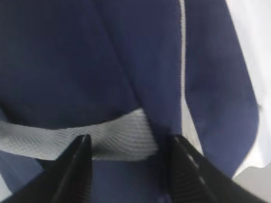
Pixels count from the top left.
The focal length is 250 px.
- the point at (186, 160) distance from lens: 95 millimeters
- the point at (265, 56) to the point at (186, 160) dist: 569 millimeters
- closer one (the point at (149, 169), the point at (262, 20)): The point at (149, 169)
- sensor-to-point at (189, 197) distance: 90 millimeters
- the point at (262, 20) distance from the point at (189, 197): 605 millimeters
- the point at (262, 8) or the point at (164, 178) nearer camera: The point at (164, 178)
- 3D dist the point at (164, 178) to the point at (149, 169): 8 millimeters
- lens-to-point at (265, 56) distance: 581 millimeters
